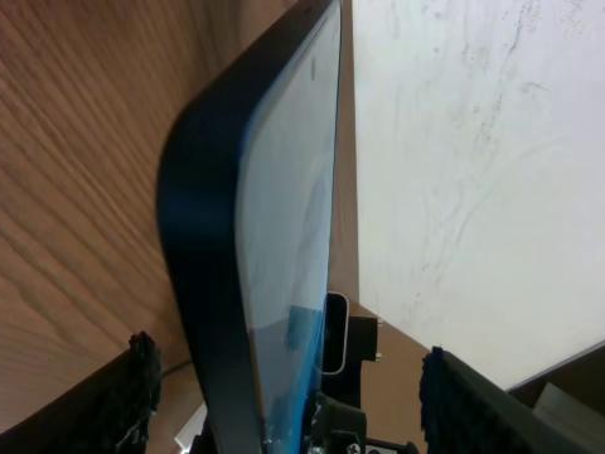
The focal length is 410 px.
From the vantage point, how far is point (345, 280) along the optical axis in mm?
814

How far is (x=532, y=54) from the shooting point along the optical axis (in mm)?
290

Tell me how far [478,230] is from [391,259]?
0.23 meters

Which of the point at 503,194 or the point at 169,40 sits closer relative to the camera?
the point at 169,40

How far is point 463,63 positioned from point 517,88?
0.152ft

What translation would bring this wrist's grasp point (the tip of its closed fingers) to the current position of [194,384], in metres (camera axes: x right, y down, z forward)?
(-0.127, 0.156, 0.395)

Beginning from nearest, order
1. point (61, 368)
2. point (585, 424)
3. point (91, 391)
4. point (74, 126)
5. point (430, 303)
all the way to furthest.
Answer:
1. point (91, 391)
2. point (74, 126)
3. point (61, 368)
4. point (430, 303)
5. point (585, 424)

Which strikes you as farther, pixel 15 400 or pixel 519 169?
pixel 519 169

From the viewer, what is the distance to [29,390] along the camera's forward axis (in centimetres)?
27.9

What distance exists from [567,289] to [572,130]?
231 mm

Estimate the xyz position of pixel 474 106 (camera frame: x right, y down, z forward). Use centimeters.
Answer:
(14.8, -10.4, 35.5)

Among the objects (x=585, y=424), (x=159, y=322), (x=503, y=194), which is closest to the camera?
(x=159, y=322)

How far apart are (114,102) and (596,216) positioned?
1.295 feet

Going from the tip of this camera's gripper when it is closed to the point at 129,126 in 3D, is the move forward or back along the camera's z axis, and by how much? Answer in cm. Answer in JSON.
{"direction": "forward", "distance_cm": 14.2}

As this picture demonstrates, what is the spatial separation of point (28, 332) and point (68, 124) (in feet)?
0.46

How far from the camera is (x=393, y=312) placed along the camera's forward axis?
90.6 cm

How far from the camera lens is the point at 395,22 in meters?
0.34

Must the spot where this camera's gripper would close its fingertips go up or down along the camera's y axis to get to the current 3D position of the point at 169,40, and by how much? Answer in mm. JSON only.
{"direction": "up", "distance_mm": 139}

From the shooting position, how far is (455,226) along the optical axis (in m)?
0.51

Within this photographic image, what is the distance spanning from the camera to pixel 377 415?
0.89m

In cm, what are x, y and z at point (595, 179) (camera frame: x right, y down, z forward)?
(23.9, -3.9, 33.7)

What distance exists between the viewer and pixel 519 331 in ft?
2.01

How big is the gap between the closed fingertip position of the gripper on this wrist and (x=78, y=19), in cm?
18.8

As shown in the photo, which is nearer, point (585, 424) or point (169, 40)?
point (169, 40)

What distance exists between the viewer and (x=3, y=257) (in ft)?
0.71

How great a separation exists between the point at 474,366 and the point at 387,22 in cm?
73.5

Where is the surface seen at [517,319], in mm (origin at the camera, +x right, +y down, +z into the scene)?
(308, 133, 591)
